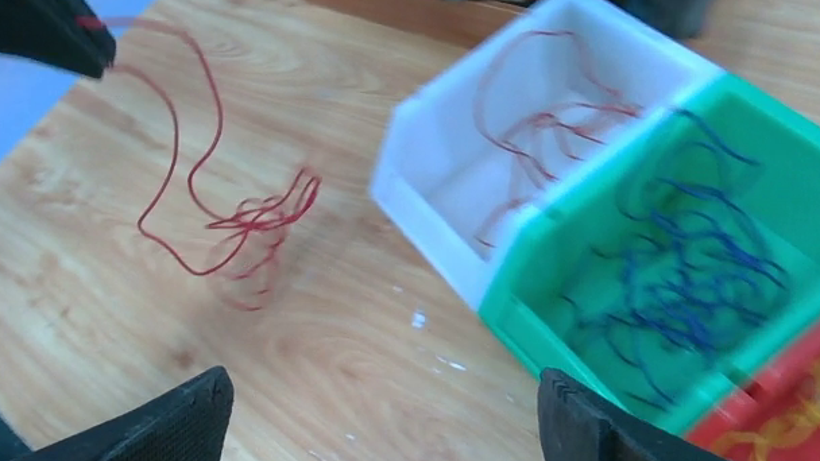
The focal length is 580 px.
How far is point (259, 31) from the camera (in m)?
0.554
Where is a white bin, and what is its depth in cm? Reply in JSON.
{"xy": [444, 170], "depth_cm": 40.6}
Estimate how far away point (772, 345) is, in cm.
24.3
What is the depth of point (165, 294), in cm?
44.6
